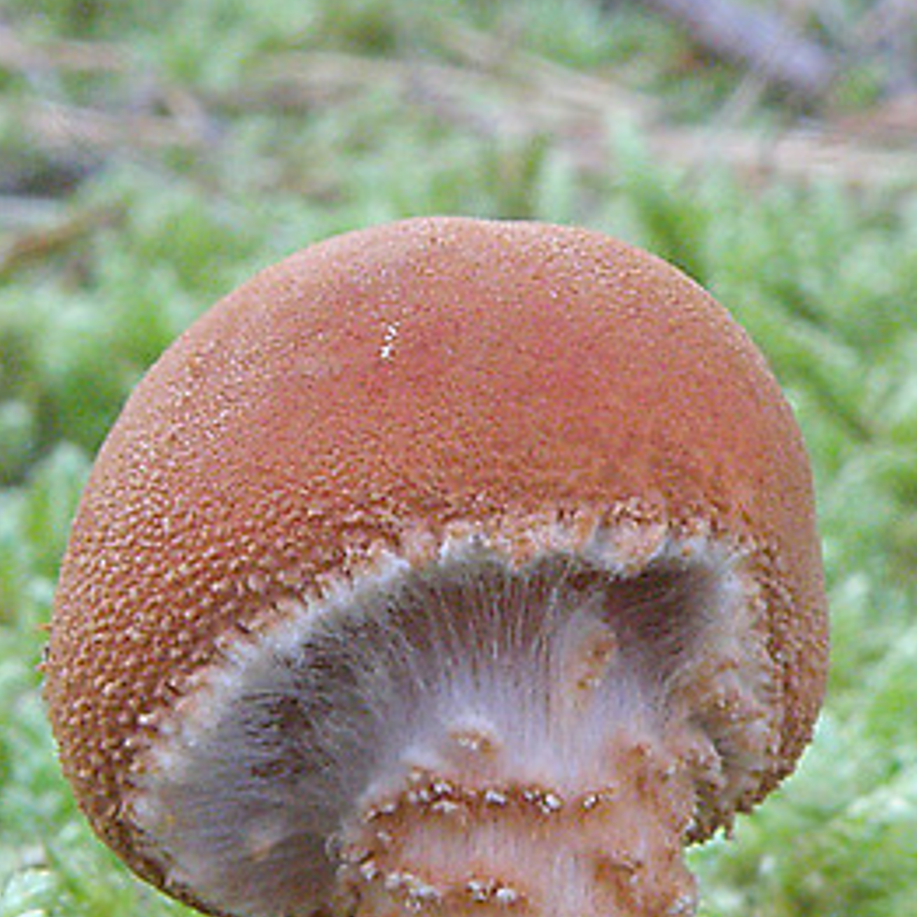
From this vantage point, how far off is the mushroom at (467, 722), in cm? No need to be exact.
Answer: The camera is 13 cm from the mushroom at (467, 722).
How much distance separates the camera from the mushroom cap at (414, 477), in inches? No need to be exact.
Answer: I'd estimate 5 in.
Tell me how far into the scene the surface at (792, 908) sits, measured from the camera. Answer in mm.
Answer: I'd say 175 mm.
